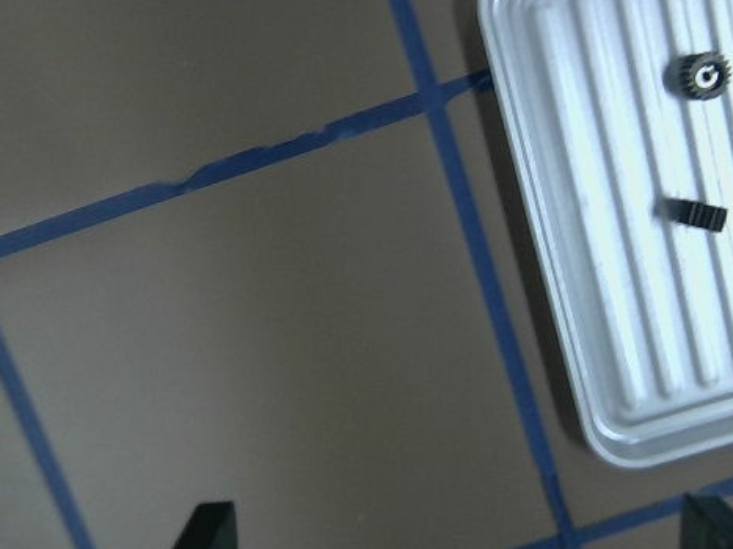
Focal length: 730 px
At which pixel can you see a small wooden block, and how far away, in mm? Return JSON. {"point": null, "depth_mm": null}
Where's the gear at (703, 74) relative to the claw, left or right? Return JSON. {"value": "right"}
